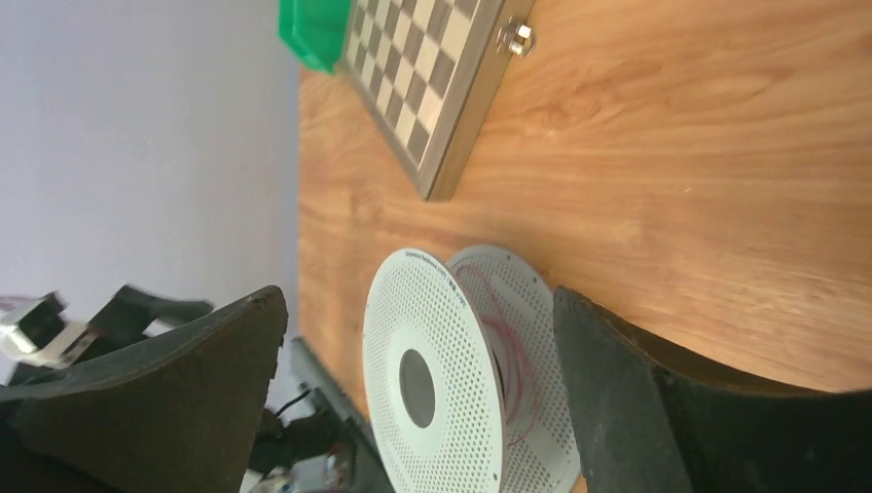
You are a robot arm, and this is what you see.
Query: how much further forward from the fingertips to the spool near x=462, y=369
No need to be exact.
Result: 3 cm
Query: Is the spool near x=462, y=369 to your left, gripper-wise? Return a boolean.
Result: false
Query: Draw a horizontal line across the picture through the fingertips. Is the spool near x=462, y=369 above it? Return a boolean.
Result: false
